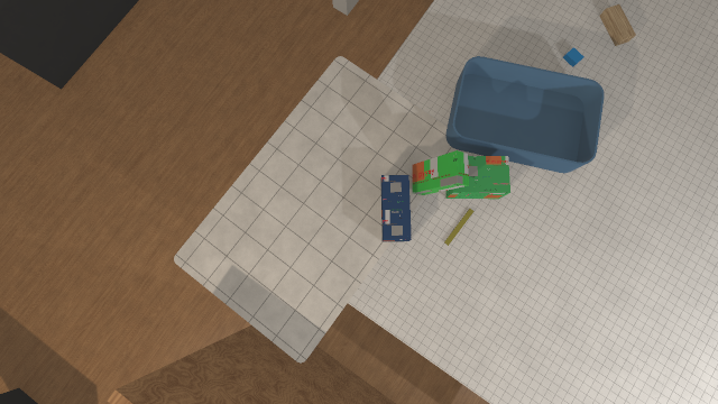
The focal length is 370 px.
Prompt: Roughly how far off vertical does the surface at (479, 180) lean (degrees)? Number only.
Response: 90

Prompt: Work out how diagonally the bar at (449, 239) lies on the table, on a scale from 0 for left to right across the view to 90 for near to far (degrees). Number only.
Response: 52

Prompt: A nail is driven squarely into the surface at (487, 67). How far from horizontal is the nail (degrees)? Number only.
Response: 0

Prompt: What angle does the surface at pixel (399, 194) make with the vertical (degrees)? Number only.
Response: 90

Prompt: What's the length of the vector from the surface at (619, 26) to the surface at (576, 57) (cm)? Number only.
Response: 12

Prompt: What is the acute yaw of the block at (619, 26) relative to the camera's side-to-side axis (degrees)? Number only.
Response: 71

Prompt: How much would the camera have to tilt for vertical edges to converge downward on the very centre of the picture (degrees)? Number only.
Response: 11

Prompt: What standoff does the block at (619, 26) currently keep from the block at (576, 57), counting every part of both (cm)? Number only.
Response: 9

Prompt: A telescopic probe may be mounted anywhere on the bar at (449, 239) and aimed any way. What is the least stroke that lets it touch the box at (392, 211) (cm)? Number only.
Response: 7

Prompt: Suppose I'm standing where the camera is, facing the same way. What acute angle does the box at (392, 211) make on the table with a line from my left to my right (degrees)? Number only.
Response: 89

